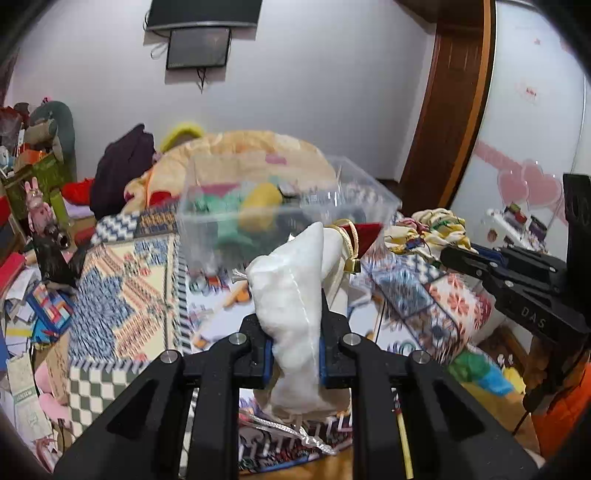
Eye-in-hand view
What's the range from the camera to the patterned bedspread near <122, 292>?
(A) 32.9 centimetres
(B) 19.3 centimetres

B

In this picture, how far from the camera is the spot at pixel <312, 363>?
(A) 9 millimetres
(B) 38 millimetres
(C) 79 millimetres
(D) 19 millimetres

C

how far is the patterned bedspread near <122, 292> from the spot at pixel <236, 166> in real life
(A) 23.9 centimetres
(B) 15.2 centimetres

A

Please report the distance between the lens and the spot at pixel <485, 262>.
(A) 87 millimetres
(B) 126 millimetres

B

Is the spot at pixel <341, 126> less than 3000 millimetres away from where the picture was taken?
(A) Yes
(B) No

A

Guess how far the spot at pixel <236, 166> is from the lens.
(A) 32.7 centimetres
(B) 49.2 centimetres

A

